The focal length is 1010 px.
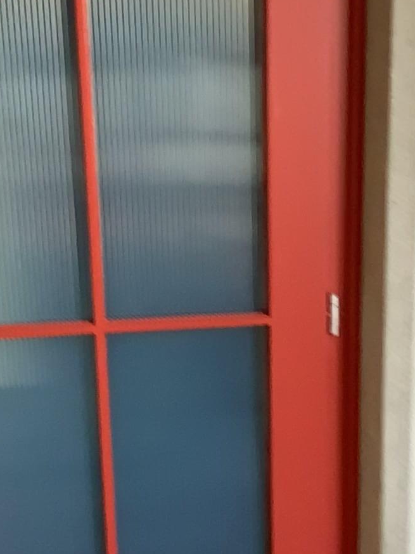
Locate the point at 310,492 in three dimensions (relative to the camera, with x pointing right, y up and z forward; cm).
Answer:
(24, -50, 232)

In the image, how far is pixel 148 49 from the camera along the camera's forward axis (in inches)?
84.7

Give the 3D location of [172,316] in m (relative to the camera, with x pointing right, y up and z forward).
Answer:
(-0.08, -0.09, 2.25)

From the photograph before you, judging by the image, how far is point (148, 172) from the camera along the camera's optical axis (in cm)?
220

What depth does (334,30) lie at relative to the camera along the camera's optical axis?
84.5 inches

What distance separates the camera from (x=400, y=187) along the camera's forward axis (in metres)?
2.16

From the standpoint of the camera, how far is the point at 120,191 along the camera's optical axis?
2196 mm

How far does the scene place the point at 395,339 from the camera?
7.25ft

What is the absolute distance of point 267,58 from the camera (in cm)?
214

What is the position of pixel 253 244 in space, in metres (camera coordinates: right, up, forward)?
(0.10, 0.07, 2.24)

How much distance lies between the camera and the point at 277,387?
225 cm

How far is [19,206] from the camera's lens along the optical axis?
311cm
